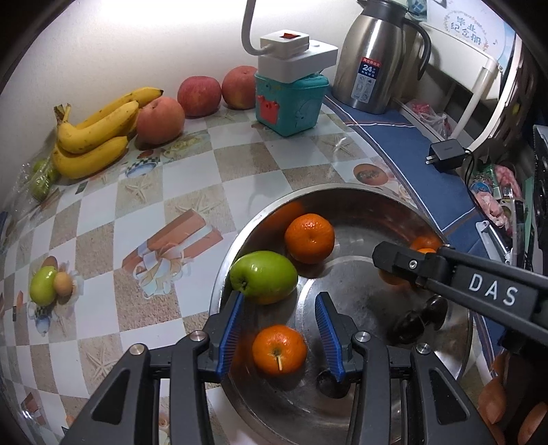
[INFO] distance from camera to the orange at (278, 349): 123 millimeters
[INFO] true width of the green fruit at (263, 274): 43 millimeters
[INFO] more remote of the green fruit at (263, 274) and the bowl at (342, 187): The bowl
